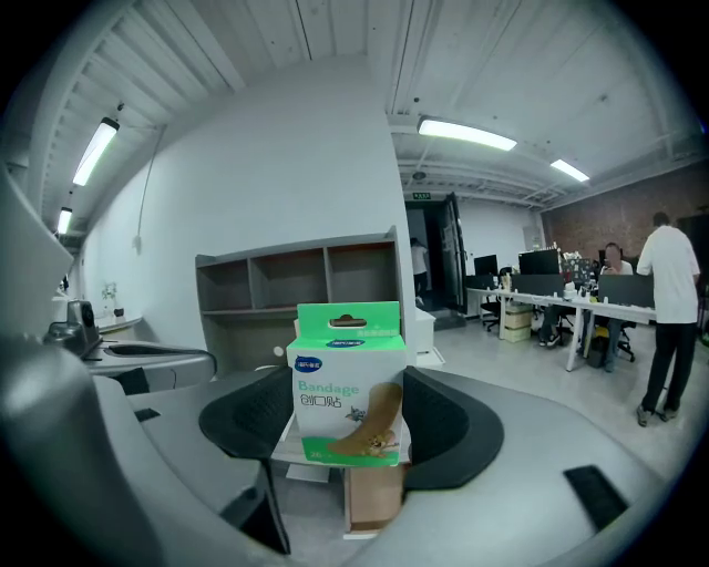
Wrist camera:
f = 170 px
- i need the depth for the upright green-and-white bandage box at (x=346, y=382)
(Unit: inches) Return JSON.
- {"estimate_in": 3.2}
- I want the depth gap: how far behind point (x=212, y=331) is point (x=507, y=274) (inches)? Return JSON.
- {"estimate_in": 53.4}
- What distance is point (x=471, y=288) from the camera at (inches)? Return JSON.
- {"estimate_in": 105.7}
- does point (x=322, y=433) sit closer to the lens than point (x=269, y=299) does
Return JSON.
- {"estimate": true}
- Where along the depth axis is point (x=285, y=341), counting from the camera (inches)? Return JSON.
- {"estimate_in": 28.4}
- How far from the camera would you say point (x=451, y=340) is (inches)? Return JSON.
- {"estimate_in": 92.9}
